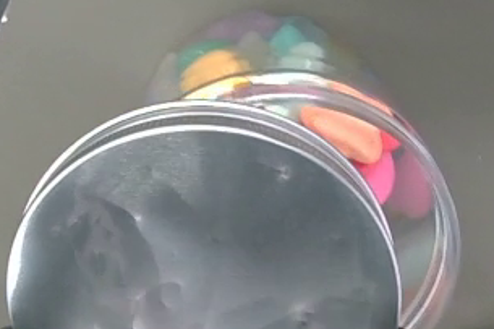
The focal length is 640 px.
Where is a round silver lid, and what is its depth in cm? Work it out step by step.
Pixel: (203, 281)
Opposite edges: (8, 282), (397, 282)
Apparent size = 397 − 8 = 389 px
Actual size ≈ 7.9 cm
Depth = focal length × actual size / apparent size = 640 × 7.9 / 389 = 13.0 cm
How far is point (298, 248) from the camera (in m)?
0.124
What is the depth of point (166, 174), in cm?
12.0
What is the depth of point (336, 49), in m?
0.207
